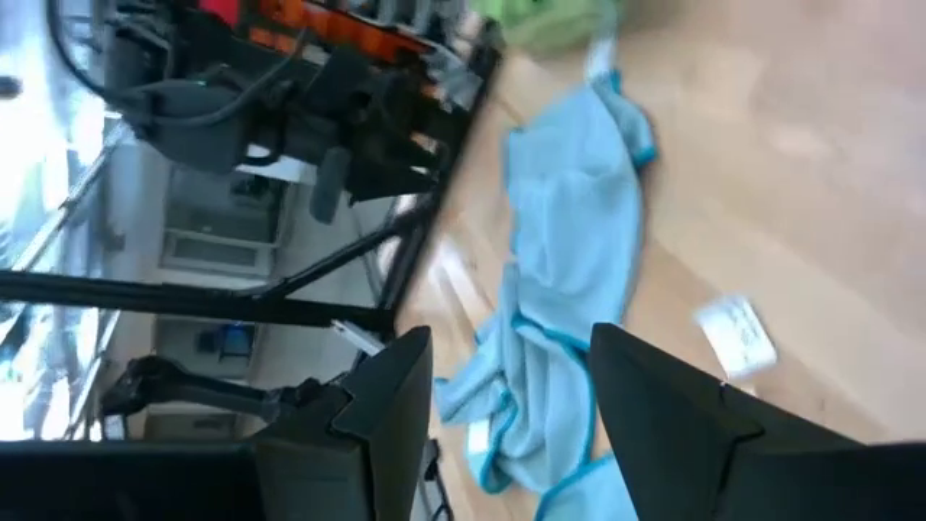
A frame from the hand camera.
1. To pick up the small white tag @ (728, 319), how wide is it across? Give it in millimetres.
32 mm.
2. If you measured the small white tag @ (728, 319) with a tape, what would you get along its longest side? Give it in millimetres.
48 mm.
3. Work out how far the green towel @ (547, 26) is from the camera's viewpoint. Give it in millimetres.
453 mm.
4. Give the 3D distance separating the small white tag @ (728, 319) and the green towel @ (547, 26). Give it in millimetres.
321 mm.
